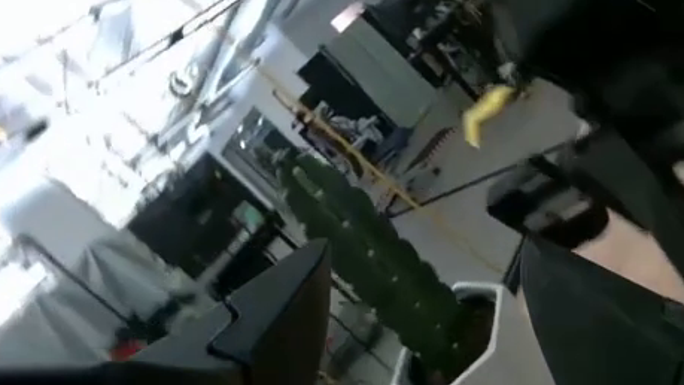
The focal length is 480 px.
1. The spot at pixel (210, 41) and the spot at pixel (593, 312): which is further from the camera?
The spot at pixel (210, 41).
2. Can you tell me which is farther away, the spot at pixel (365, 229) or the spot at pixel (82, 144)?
The spot at pixel (82, 144).
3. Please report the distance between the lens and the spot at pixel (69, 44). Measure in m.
3.84 metres.
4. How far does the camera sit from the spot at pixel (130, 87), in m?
4.26 metres.
